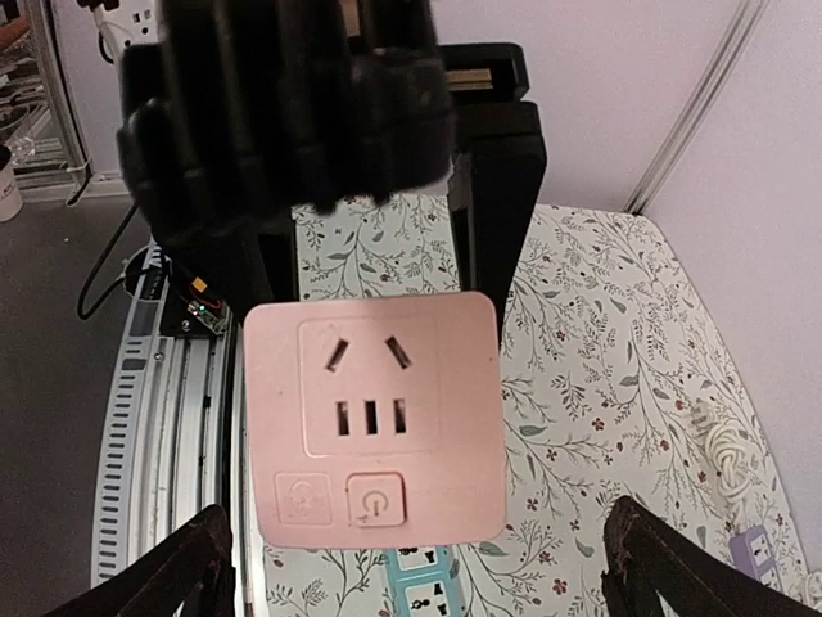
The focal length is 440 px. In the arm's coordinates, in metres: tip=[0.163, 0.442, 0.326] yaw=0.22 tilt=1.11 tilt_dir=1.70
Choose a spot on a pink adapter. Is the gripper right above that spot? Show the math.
Pink adapter: pixel (375, 399)
Spot straight below the gripper: (418, 531)
Offset right in the image: about -0.013 m
Offset up in the image: about 0.026 m
Image right, in the arm's axes = (cos(yaw), sin(yaw)) = (cos(0.22), sin(0.22)) = (0.976, 0.218)
Image up, in the arm's axes = (-sin(yaw), cos(yaw)) = (-0.218, 0.976)
Move = offset right * image right + offset up * image up = -0.013 * (0.976, 0.218) + 0.026 * (-0.218, 0.976) = (-0.018, 0.023) m
Target = tip + move = (0.163, 0.442) + (-0.018, 0.023) = (0.145, 0.465) m
Length of the move = sqrt((-0.018)^2 + 0.023^2) = 0.029 m
Lined up (within 0.02 m)? 0.029 >= 0.02, so no
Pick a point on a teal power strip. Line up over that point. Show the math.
Teal power strip: pixel (424, 581)
Spot straight below the gripper: (418, 531)
Offset right in the image: about 0.059 m
Offset up in the image: about 0.001 m
Image right, in the arm's axes = (cos(yaw), sin(yaw)) = (cos(0.22), sin(0.22)) = (0.976, 0.218)
Image up, in the arm's axes = (-sin(yaw), cos(yaw)) = (-0.218, 0.976)
Move = offset right * image right + offset up * image up = 0.059 * (0.976, 0.218) + 0.001 * (-0.218, 0.976) = (0.057, 0.014) m
Target = tip + move = (0.163, 0.442) + (0.057, 0.014) = (0.220, 0.456) m
Length of the move = sqrt(0.057^2 + 0.014^2) = 0.059 m
Lined up already (within 0.02 m)? 0.059 >= 0.02, so no
